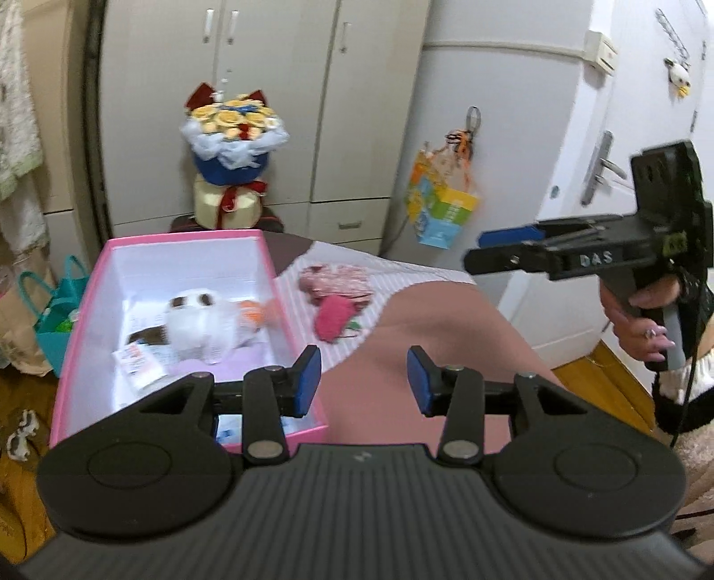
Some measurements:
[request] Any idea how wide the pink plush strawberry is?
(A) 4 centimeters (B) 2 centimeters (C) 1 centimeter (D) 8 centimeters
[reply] A
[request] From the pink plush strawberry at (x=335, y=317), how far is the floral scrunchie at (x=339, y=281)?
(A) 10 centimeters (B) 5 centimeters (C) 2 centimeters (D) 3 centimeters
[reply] B
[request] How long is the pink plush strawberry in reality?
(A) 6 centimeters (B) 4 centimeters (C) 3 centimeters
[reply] A
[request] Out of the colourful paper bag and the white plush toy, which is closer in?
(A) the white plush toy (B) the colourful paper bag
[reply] A
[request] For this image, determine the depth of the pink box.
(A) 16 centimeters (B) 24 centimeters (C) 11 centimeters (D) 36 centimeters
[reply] D
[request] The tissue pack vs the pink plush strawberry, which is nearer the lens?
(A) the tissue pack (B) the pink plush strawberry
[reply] A
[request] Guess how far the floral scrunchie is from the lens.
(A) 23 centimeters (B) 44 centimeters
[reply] B
